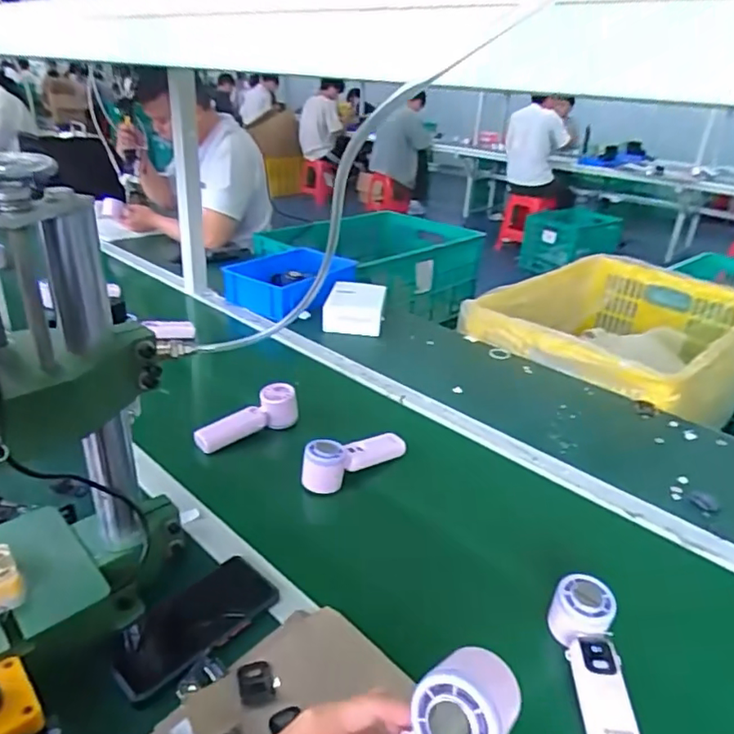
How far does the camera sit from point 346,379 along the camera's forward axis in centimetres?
107.5

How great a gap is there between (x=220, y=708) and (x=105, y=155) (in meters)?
2.105

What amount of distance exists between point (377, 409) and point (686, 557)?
1.580 ft

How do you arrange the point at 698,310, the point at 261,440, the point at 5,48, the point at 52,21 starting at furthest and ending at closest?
the point at 698,310
the point at 261,440
the point at 5,48
the point at 52,21

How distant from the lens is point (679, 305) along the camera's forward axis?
1595mm

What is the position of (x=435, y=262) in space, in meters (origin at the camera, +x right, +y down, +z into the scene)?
(0.205, -0.312, 1.696)

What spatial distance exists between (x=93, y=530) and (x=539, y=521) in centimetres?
54.0

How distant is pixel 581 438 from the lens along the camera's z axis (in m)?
0.933

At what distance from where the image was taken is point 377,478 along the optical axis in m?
0.806

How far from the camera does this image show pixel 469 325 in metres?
1.241

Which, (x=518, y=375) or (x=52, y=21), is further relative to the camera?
(x=518, y=375)

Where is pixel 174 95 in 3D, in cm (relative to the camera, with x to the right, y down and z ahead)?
(-51.7, -73.0, 152.0)

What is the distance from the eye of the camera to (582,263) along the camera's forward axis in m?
1.544

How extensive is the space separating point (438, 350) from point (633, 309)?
29.29 inches

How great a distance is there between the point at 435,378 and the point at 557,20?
88.4cm

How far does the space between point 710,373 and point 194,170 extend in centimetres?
133.3

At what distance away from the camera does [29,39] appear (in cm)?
59.0

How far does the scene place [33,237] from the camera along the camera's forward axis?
0.442 m

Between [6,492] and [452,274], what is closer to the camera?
[6,492]

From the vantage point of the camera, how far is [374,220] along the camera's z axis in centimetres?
203.9

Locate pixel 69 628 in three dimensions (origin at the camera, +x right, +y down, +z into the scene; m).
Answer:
(-0.274, 0.241, 0.521)

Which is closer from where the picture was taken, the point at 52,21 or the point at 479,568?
the point at 52,21

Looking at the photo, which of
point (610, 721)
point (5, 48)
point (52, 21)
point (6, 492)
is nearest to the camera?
point (610, 721)
